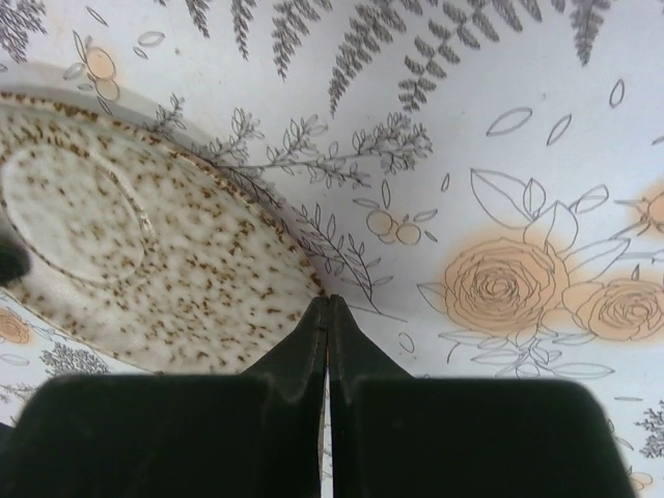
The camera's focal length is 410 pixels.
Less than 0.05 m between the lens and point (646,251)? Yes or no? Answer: no
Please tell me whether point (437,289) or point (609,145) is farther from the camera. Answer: point (437,289)
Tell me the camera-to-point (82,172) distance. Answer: about 0.148 m
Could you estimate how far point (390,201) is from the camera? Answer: about 0.134 m
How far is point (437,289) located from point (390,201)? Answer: about 0.038 m
